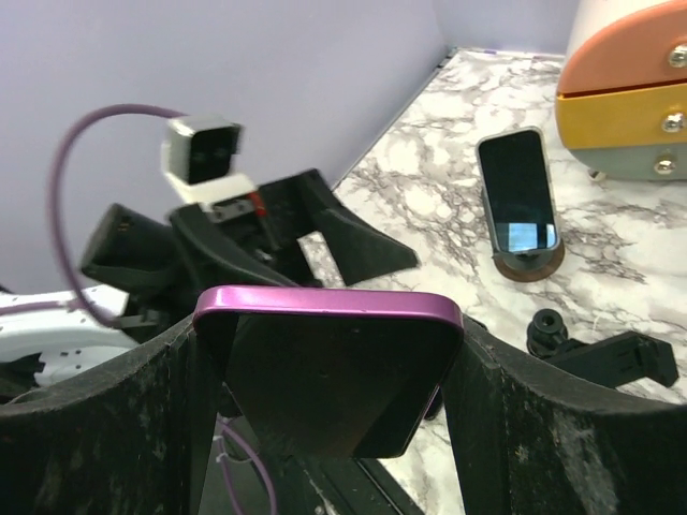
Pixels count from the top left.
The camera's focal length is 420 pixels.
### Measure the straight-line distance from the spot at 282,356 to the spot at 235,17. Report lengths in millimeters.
704

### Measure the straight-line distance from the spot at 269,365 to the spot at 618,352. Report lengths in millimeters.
216

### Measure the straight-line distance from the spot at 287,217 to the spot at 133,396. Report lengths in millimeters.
254

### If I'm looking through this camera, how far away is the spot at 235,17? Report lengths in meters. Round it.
0.66

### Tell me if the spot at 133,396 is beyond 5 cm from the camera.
Yep.

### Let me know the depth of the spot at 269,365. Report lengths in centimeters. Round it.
12

